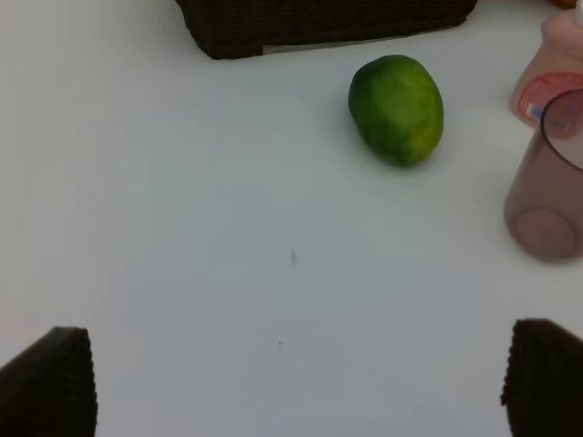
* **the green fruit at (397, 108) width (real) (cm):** 6
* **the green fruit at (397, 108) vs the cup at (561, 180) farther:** green fruit
